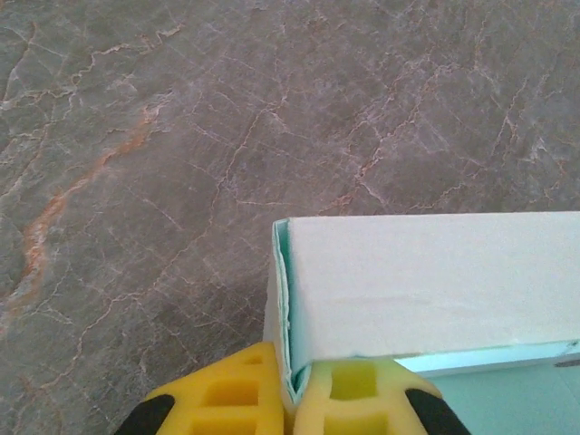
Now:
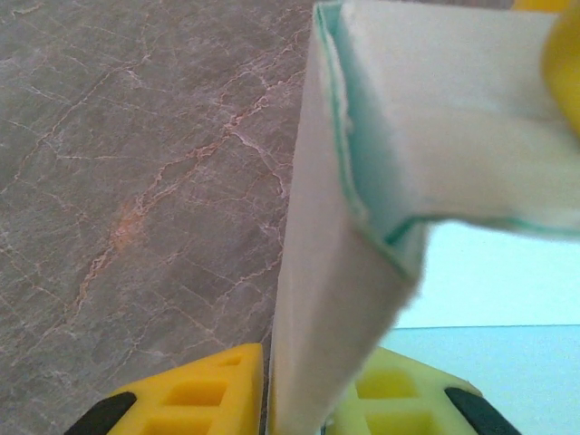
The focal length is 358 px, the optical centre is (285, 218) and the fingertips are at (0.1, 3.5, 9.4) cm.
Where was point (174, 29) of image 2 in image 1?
[301, 68]
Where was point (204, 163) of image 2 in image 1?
[345, 211]
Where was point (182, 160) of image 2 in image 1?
[330, 208]
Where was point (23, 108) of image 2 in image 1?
[196, 149]
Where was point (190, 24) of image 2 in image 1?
[313, 63]
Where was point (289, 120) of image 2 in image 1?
[398, 172]
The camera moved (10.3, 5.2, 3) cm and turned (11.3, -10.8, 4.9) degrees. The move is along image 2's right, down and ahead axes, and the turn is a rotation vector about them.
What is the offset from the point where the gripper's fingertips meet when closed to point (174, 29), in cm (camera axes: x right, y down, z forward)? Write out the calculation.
In image 1: (301, 68)
Lens distortion: small
With the camera's turn undone = (301, 68) rotated by (-11.3, 10.8, -4.9) degrees = (357, 140)
Parallax in x = 357 − 174 = 183 px
Pixels from centre = 357 − 285 = 72 px
Depth = (focal length × move right − pixels from centre × move ahead) / parallax = (358 × 10.3 − 72 × 3) / 183 = (3687.4 − 216) / 183 = 3471.4 / 183 = 19.0 cm
Right of the camera = (x − centre x) × depth / focal length = (174 − 285) × 19.0 / 358 = -5.9 cm
Down from the camera = (y − centre y) × depth / focal length = (29 − 218) × 19.0 / 358 = -10.0 cm
Offset = (right, down, depth) − fingertips = (-5.9, -10.0, 19.0) − (0.1, 3.5, 9.4) = (-6.0, -13.5, 9.6) cm
Between the fingers? no
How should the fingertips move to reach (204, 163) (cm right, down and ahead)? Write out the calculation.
In image 1: (345, 211)
Lens distortion: small
With the camera's turn undone = (345, 211) rotated by (-11.3, 10.8, -4.9) degrees = (421, 275)
Parallax in x = 421 − 204 = 217 px
Pixels from centre = 421 − 285 = 136 px
Depth = (focal length × move right − pixels from centre × move ahead) / parallax = (358 × 10.3 − 136 × 3) / 217 = (3687.4 − 408) / 217 = 3279.4 / 217 = 15.1 cm
Right of the camera = (x − centre x) × depth / focal length = (204 − 285) × 15.1 / 358 = -3.4 cm
Down from the camera = (y − centre y) × depth / focal length = (163 − 218) × 15.1 / 358 = -2.3 cm
Offset = (right, down, depth) − fingertips = (-3.4, -2.3, 15.1) − (0.1, 3.5, 9.4) = (-3.5, -5.8, 5.7) cm
Between the fingers? no
